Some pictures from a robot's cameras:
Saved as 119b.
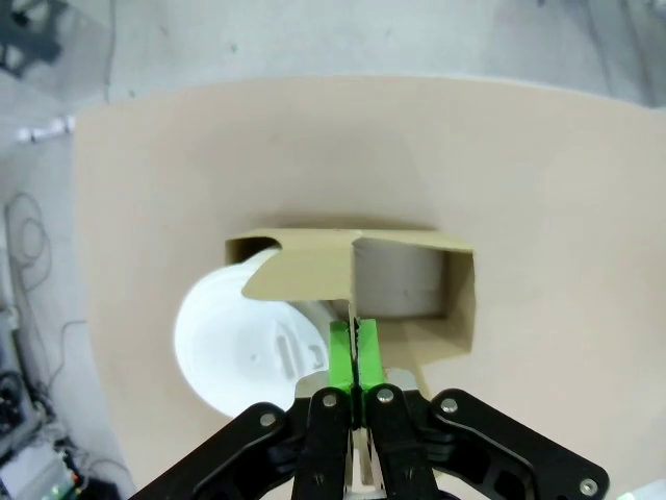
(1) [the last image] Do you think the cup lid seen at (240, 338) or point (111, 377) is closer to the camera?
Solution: cup lid seen at (240, 338)
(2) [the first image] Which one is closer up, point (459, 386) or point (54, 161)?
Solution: point (459, 386)
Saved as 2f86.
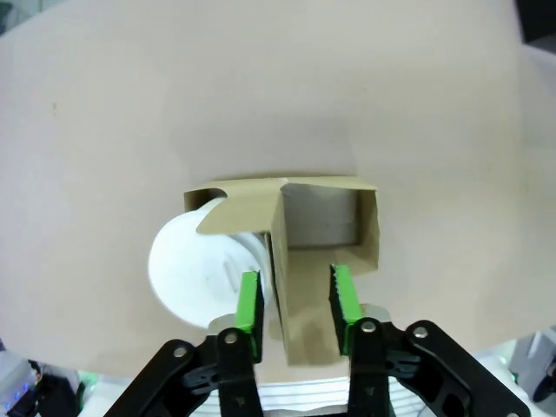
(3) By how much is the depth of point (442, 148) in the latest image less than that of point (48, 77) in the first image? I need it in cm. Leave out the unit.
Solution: 86.9
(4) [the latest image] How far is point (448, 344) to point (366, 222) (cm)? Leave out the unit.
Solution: 27.4
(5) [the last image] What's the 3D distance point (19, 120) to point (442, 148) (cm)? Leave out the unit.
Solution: 59.9
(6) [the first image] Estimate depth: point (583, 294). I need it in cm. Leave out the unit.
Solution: 36.5
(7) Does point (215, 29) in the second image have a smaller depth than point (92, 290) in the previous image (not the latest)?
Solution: Yes
